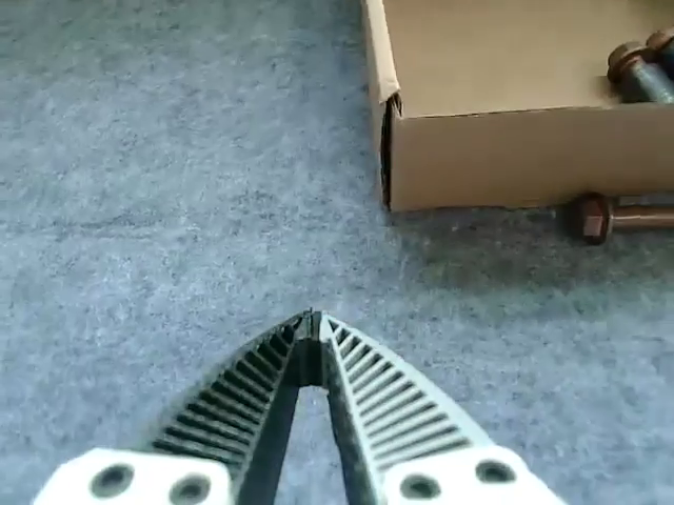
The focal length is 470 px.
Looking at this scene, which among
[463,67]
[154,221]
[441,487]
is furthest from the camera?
[463,67]

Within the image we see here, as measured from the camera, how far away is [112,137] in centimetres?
24.0

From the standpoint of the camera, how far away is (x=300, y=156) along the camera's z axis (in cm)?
22.2

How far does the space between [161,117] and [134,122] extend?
0.047 feet

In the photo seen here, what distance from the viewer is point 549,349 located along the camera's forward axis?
0.169 m

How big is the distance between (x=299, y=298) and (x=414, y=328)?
46mm

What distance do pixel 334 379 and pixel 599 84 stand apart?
0.665ft

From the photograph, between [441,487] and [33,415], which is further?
[33,415]

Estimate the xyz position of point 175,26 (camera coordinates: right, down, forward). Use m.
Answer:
(-0.094, -0.131, 0.277)

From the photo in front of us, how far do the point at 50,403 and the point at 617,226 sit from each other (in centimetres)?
22.3

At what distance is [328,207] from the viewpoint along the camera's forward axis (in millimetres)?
207

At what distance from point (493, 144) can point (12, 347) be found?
0.651 feet

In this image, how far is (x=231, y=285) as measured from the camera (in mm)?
193

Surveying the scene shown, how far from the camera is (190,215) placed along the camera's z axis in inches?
8.34

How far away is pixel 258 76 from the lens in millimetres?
251

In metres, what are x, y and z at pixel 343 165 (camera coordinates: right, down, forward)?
(0.003, -0.040, 0.217)

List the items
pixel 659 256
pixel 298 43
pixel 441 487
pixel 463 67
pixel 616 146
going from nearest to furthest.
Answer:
1. pixel 441 487
2. pixel 616 146
3. pixel 659 256
4. pixel 463 67
5. pixel 298 43

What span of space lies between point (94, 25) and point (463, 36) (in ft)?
0.708

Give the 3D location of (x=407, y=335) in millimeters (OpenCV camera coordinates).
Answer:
(26, 31, 176)

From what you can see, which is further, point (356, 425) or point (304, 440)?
point (304, 440)

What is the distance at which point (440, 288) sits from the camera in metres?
0.184

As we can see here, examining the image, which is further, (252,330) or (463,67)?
(463,67)

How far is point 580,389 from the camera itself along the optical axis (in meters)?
0.162
